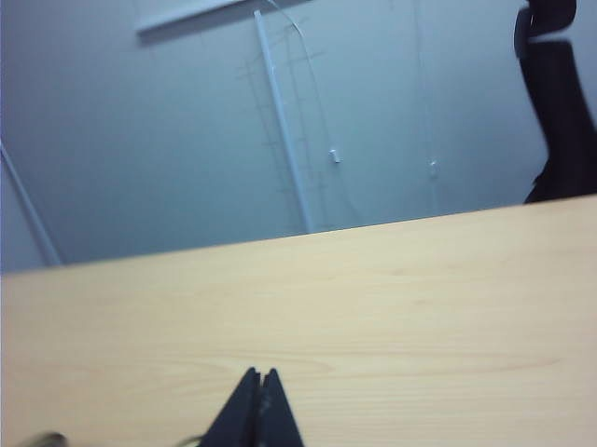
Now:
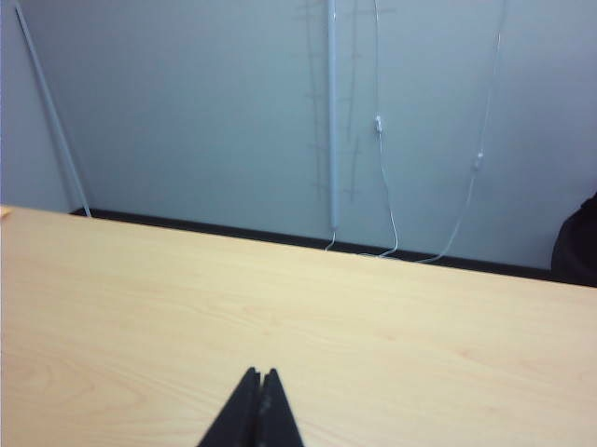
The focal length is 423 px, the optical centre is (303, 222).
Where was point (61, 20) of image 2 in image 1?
[28, 123]
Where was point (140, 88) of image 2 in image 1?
[110, 171]
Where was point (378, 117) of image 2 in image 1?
[333, 150]
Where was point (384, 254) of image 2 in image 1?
hidden
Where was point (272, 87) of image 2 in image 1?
[231, 143]
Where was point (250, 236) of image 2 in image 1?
hidden
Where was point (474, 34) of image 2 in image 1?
[398, 58]
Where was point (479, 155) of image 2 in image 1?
[432, 163]
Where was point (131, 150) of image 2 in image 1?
[110, 231]
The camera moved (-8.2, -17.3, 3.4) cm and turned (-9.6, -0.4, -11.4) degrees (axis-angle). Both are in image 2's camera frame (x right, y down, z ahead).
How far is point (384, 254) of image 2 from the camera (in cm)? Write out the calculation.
In image 1: hidden, so can't triangulate
Depth by eye ≈ 219.8 cm
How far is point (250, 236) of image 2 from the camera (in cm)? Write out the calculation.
In image 1: hidden, so can't triangulate
Depth by eye ≈ 242.2 cm
